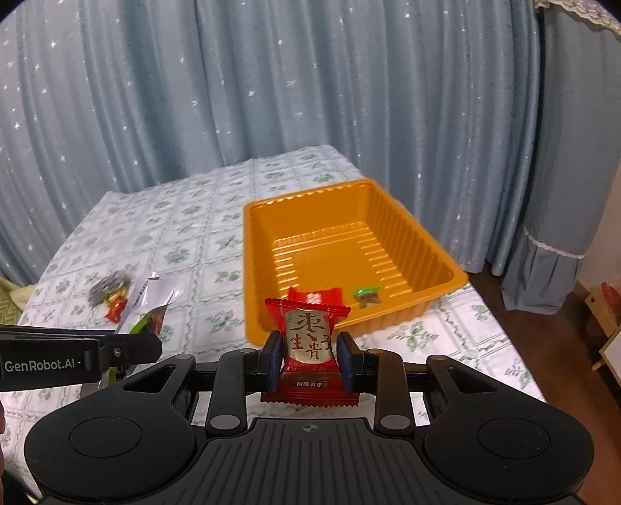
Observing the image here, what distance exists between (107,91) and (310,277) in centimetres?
88.2

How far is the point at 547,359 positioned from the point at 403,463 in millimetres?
1407

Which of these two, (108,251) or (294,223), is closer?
(294,223)

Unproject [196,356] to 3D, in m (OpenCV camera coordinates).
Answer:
(-0.129, 0.100, 0.308)

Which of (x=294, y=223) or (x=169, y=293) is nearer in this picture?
(x=169, y=293)

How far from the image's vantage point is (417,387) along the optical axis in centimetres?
8.5

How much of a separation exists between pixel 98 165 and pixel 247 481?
106.4 cm

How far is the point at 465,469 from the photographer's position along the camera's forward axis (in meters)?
0.039

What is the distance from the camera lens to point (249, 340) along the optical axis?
241 mm

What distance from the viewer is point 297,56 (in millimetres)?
673

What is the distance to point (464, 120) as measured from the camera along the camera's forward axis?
0.931m

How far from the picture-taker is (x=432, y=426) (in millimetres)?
53

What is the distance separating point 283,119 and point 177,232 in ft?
1.661

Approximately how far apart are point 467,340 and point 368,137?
0.850 meters

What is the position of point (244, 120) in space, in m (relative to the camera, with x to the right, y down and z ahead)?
(-0.202, -0.466, 0.814)

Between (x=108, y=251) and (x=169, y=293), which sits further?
(x=108, y=251)

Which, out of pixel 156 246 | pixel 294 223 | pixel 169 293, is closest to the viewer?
pixel 169 293

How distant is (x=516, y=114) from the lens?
0.836 m

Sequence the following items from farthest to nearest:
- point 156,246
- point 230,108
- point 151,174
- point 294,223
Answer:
point 151,174 > point 230,108 > point 156,246 > point 294,223

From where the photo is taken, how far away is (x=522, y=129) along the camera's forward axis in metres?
0.855

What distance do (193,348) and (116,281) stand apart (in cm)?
21.1

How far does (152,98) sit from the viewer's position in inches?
28.42

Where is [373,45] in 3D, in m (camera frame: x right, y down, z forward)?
(0.209, -0.719, 0.717)
